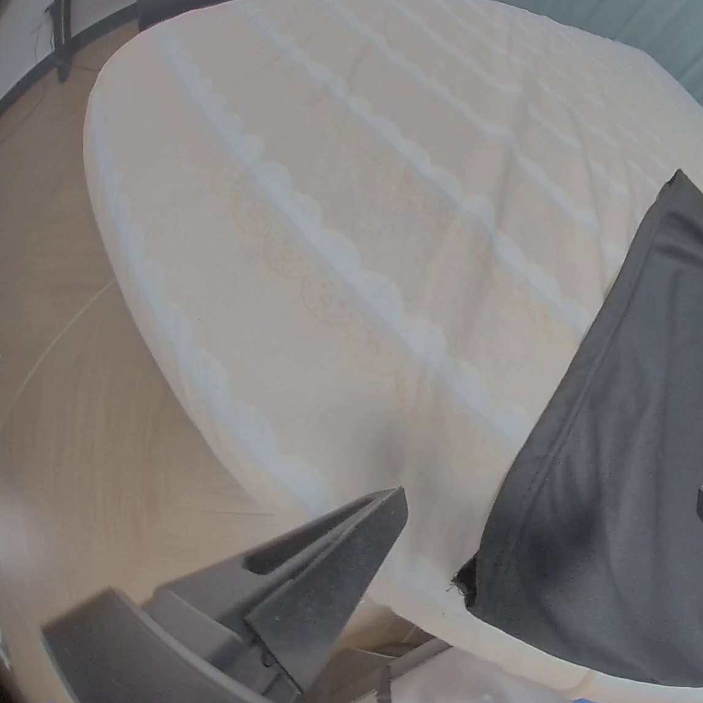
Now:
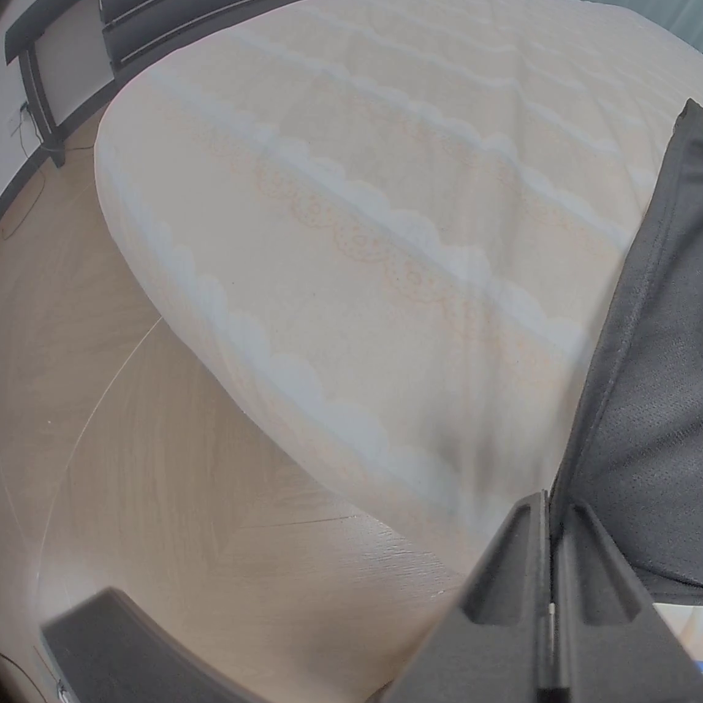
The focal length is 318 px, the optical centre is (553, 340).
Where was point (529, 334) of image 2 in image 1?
[473, 416]
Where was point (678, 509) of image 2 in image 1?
[585, 583]
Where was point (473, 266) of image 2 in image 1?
[431, 342]
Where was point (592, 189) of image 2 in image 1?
[562, 264]
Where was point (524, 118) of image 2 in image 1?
[511, 177]
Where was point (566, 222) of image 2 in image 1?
[529, 300]
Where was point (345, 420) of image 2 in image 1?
[296, 474]
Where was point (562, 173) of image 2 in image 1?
[536, 245]
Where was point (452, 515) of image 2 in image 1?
[384, 568]
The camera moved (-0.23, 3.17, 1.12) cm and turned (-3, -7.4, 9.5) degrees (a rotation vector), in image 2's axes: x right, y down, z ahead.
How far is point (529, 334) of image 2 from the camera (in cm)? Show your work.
In image 1: (473, 416)
Lens distortion: small
Corrected for the turn = (473, 416) rotated by (3, 7.4, -9.5) degrees = (528, 406)
Disparity in y = 406 - 334 = 72 px
Pixels from centre = 406 - 340 = 66 px
Depth = (focal length * move down - pixels from centre * move ahead) / disparity = (318 * 3.17 - 66 * 1.12) / 72 = (1008.06 - 73.92) / 72 = 934.14 / 72 = 13.0 cm
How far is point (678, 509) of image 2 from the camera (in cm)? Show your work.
In image 1: (585, 583)
Lens distortion: too large to triangulate
Depth by eye ~ 11.7 cm
